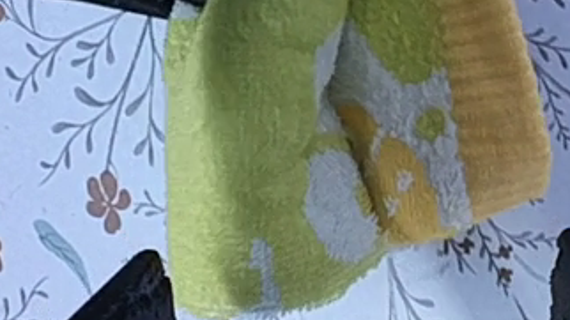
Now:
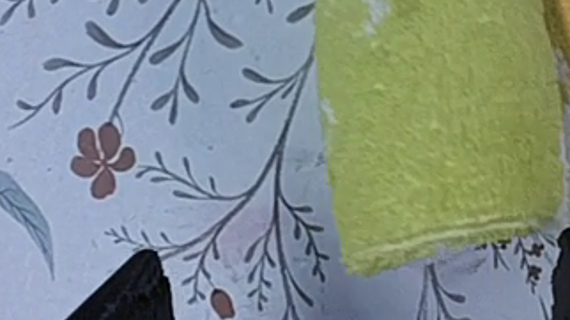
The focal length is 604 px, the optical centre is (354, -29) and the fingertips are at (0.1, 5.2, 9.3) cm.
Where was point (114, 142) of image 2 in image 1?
[113, 186]
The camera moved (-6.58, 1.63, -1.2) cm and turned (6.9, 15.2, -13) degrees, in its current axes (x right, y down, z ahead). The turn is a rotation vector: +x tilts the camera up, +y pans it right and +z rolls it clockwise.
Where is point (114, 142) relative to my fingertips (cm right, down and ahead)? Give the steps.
In image 1: (113, 186)
Lens distortion: too large to triangulate
Depth by eye ~ 14.3 cm
Right of the camera ~ -6.2 cm
Down from the camera ~ 4.4 cm
Offset = (right, down, depth) - fingertips = (-6.2, 4.4, 14.3) - (0.1, 5.2, 9.3) = (-6.3, -0.8, 5.0) cm
Would the fingertips close on that exact spot? no
